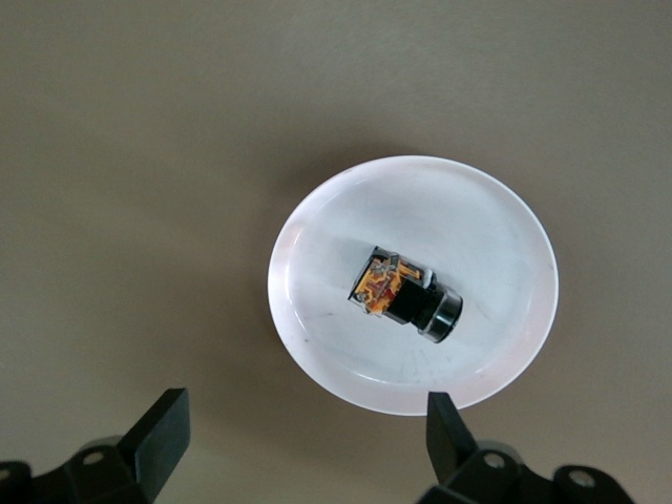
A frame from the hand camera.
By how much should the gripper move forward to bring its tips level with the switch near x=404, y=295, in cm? 9.0 cm.
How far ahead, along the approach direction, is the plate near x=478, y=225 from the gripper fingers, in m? 0.100 m.
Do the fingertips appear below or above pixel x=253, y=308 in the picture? Below.
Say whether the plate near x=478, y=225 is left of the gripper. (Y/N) N.
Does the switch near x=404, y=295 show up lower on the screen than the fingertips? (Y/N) N.
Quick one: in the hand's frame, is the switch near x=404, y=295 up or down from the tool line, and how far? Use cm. Up by 2.4 cm.
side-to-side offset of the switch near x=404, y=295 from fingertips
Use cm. Right by 5.2 cm.
